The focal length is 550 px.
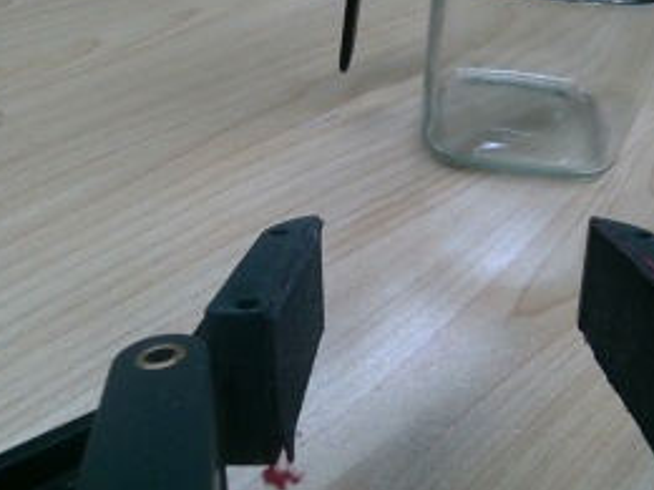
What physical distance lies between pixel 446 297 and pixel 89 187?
12.4 cm

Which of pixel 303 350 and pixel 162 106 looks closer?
pixel 303 350

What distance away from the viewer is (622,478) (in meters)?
0.12

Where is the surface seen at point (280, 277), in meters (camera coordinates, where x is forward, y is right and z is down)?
(0.081, -0.006, 0.005)

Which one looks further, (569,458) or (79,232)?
(79,232)

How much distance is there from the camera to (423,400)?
134 millimetres

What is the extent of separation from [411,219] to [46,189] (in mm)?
121

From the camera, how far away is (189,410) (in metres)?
0.06

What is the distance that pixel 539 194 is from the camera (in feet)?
0.59

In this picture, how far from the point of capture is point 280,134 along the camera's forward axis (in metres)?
0.21

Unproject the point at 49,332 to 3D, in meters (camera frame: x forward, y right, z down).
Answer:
(0.155, -0.072, 0.023)

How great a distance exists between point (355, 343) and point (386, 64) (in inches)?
5.65

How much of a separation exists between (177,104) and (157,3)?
9.3cm

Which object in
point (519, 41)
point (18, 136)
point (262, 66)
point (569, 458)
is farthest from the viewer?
point (262, 66)

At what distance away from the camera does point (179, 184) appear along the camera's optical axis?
0.630 feet

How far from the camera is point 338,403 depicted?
5.34 inches

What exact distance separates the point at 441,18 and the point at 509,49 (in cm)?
2.3

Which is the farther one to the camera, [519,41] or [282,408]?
[519,41]

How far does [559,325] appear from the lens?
0.478 ft

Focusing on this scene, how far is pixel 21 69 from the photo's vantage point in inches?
9.64

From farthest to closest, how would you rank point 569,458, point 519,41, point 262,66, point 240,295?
point 262,66 → point 519,41 → point 569,458 → point 240,295

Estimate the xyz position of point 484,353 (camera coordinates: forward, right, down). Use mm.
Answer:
(142, 42, 29)

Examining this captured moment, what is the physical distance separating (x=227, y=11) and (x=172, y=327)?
0.19 metres
